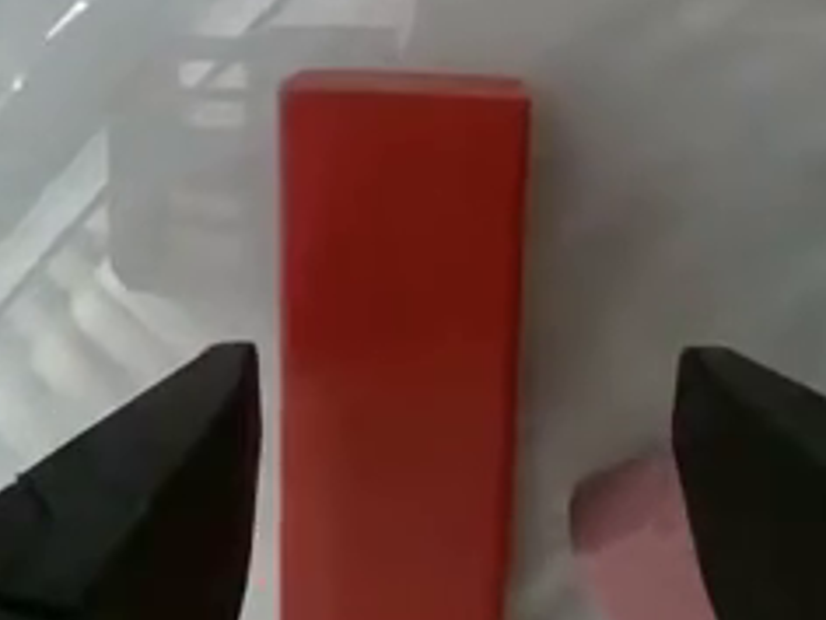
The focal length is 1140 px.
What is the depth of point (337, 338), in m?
0.12
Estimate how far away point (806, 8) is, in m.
0.12
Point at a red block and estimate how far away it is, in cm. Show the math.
Location: (404, 145)
Opposite edges: (285, 418), (512, 418)
Span in pixels = 512 − 285 = 227 px
Actual span ≈ 2.4 cm
Depth = focal length × actual span / span in pixels = 1140 × 2.4 / 227 = 12.1 cm
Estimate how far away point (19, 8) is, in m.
0.13
